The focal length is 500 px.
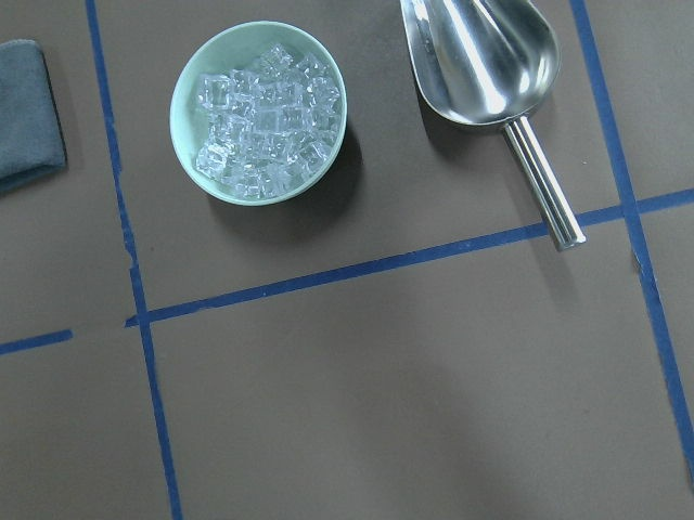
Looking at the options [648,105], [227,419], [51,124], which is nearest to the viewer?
[648,105]

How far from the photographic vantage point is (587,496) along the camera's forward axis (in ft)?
1.194

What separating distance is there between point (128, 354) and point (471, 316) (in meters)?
0.294

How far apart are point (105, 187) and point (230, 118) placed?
0.147 metres

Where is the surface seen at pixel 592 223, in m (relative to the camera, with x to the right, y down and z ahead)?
(0.180, -0.026, 0.371)

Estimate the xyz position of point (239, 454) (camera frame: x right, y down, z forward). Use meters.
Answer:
(-0.090, 0.163, 0.415)

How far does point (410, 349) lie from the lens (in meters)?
0.392

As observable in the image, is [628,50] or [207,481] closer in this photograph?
[628,50]

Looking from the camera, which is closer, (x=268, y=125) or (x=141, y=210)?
(x=268, y=125)

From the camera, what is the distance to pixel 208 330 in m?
0.424

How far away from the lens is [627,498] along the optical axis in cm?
35.9

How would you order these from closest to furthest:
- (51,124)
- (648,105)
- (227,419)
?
(648,105) → (227,419) → (51,124)

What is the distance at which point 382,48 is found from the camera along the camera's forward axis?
405mm

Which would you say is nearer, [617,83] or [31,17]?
[617,83]

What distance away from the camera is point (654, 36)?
1.205 feet

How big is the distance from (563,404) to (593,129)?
0.674ft

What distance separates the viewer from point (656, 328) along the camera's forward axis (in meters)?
0.360

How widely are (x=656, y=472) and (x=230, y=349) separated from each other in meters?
0.334

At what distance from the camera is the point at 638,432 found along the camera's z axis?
14.14 inches

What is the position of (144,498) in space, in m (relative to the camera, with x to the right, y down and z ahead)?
(-0.175, 0.207, 0.430)

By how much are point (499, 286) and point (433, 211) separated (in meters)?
0.076

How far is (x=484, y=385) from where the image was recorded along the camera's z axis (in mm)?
381

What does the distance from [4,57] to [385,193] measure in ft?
1.214
